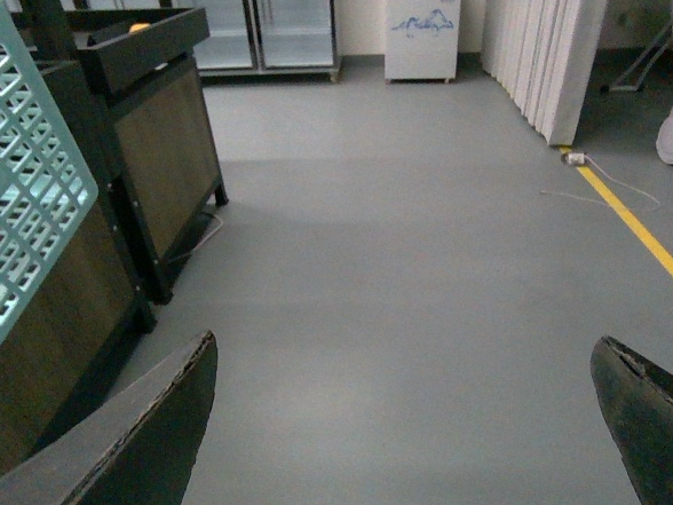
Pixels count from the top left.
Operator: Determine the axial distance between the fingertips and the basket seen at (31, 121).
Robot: 32.0cm
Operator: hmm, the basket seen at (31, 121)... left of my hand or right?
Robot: left
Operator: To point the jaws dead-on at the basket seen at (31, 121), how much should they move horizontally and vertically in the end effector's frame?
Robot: 30.2cm left; 3.3cm down
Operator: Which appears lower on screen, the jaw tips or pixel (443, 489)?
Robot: pixel (443, 489)
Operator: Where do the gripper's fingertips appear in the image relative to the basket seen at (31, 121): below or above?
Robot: below
